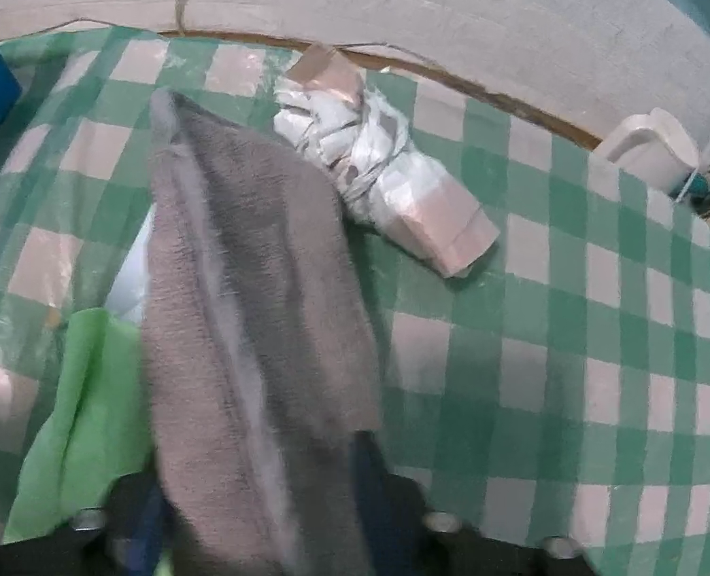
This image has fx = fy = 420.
Q1. Which is closest to the camera between the grey towel at x=249, y=318 and the spot at x=344, y=367?
A1. The grey towel at x=249, y=318, I think.

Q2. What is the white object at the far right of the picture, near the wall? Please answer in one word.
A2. Cup

Q3. Depth reading at the spot at x=116, y=416?
A3. The spot at x=116, y=416 sits about 109 millimeters away.

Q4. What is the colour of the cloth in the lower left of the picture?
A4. The cloth in the lower left is bright green.

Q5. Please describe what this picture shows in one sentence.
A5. A gripper is positioned at a grey towel lying on a green and white checked tablecloth, with a green cloth to the left and a bundle wrapped in white material near the top.

